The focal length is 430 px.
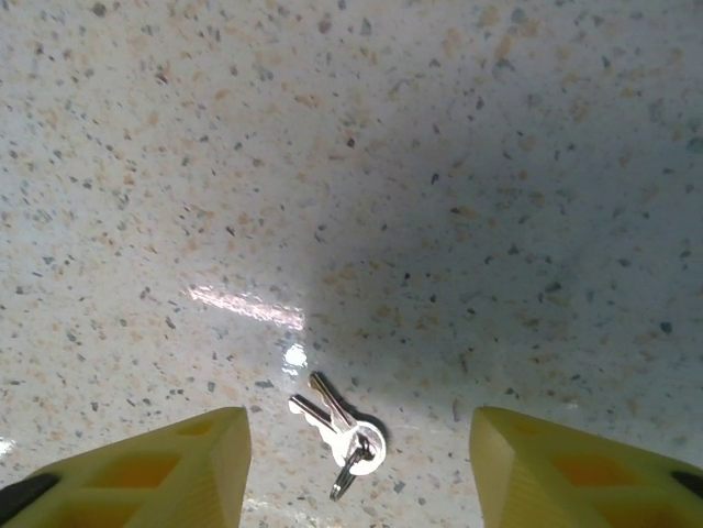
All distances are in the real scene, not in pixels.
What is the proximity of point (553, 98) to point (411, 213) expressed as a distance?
1.55 inches

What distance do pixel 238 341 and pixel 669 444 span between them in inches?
4.47

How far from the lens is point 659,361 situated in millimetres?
99

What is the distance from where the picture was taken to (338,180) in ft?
0.352

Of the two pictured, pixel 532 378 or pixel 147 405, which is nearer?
pixel 532 378

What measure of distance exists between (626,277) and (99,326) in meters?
0.149

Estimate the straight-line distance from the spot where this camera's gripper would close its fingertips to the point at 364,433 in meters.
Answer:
0.031

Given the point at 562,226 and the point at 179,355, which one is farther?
the point at 179,355

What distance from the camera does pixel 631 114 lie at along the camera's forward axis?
0.294 ft

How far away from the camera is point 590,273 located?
98 mm

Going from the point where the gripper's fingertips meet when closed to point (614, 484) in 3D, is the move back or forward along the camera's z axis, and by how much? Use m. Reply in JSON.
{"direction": "back", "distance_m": 0.030}

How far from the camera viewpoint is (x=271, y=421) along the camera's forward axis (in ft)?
0.420

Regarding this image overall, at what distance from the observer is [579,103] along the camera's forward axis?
3.60 inches

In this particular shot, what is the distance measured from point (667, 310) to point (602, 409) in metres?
0.028

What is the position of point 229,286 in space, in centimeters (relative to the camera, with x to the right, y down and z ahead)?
(-3.5, 0.5, 12.1)

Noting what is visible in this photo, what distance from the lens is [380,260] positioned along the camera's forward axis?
109mm

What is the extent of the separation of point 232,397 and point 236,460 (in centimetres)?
4.6

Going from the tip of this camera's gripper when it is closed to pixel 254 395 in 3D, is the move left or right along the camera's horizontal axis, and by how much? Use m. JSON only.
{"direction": "left", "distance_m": 0.031}

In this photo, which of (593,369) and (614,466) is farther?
(593,369)

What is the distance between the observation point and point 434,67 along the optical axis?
9.7cm

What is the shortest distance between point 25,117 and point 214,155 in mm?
62

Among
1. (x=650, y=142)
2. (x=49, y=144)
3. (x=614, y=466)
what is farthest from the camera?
(x=49, y=144)

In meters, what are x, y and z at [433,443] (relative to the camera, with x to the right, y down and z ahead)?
(0.022, 0.048, 0.117)

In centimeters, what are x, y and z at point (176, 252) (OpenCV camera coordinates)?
(-5.1, -0.5, 12.3)

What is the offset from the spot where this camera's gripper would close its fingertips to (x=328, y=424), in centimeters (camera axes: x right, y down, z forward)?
(-0.8, 1.0, 3.0)

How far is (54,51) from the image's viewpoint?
118 millimetres

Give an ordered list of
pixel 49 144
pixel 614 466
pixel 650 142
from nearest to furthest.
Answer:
pixel 614 466
pixel 650 142
pixel 49 144
